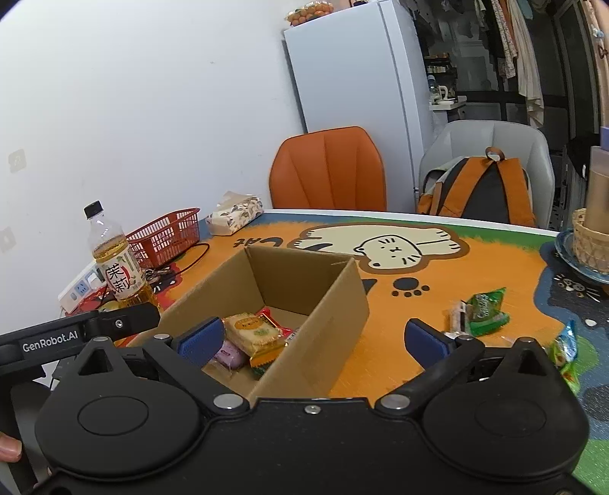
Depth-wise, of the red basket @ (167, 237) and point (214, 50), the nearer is the red basket @ (167, 237).
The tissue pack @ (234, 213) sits 70.1cm from the camera.
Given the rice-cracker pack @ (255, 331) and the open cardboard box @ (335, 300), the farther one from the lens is the rice-cracker pack.
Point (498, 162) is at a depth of 66.5cm.
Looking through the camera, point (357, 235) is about 55.2cm away.
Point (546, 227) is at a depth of 58.8cm.
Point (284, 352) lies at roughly 19.0cm from the camera.
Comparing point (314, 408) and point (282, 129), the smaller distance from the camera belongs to point (314, 408).
